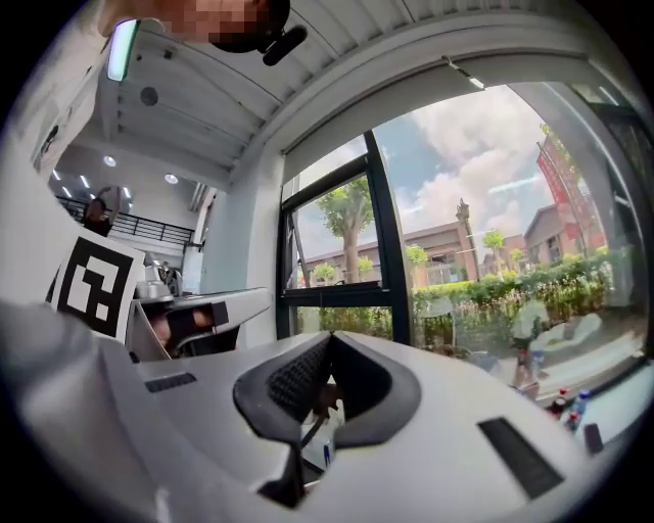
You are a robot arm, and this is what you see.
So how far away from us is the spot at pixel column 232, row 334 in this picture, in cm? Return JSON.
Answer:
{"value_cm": 13.2}
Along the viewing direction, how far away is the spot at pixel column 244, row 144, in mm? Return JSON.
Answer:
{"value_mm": 1545}
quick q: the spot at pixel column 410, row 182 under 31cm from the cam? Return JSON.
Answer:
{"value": false}
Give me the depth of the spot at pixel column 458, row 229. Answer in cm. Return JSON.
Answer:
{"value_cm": 56.0}
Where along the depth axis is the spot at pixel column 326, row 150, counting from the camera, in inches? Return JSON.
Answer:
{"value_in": 40.4}
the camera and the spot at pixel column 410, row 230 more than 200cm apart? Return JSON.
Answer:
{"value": false}
